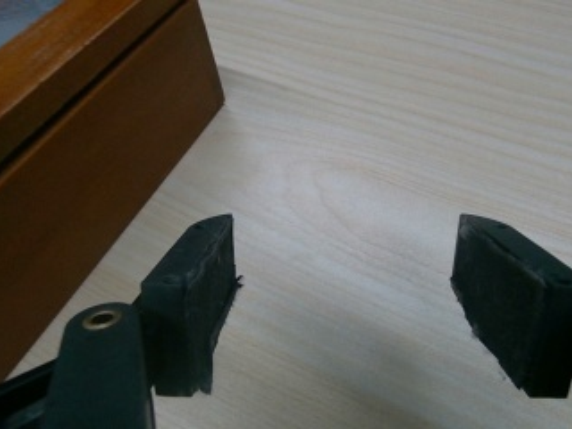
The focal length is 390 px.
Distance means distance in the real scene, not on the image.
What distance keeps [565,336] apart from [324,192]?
0.344 ft

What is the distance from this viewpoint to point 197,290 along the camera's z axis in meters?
0.073

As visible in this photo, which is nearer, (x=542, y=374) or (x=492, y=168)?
(x=542, y=374)

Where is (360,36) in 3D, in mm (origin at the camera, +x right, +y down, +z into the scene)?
(40, -96, 206)

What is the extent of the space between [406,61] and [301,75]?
0.054 metres

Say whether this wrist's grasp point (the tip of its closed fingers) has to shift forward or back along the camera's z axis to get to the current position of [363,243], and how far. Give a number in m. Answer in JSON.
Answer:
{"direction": "forward", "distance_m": 0.032}

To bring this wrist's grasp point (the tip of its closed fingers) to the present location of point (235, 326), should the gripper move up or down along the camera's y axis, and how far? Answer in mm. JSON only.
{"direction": "down", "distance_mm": 31}

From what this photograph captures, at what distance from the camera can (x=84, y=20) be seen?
12.0cm

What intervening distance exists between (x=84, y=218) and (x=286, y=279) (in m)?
0.072

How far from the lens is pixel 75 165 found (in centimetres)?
12.5

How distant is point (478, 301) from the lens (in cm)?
8.0

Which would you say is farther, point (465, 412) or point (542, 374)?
point (465, 412)

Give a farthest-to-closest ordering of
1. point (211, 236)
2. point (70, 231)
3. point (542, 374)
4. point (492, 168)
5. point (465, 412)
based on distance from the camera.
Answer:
point (492, 168) → point (70, 231) → point (465, 412) → point (211, 236) → point (542, 374)

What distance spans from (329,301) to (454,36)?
16.0 centimetres

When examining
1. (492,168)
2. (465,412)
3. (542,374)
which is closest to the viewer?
(542,374)

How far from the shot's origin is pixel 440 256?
0.451ft

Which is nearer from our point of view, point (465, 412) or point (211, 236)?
point (211, 236)

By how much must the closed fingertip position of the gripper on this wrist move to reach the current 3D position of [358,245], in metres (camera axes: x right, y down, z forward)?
(0.011, 0.005, 0.032)

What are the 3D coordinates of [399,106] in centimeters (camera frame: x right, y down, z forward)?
(5.3, -5.0, 17.8)

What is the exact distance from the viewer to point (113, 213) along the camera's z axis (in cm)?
14.7

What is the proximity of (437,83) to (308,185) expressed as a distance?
86 millimetres

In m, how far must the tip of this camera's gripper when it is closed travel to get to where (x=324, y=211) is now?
0.042

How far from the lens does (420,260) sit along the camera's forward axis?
13.8 centimetres

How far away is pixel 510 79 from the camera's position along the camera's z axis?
18.1 cm

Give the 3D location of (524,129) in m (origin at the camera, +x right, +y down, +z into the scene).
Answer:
(0.106, -0.038, 0.164)

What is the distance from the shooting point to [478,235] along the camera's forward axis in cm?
8.0

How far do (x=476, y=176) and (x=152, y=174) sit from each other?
131mm
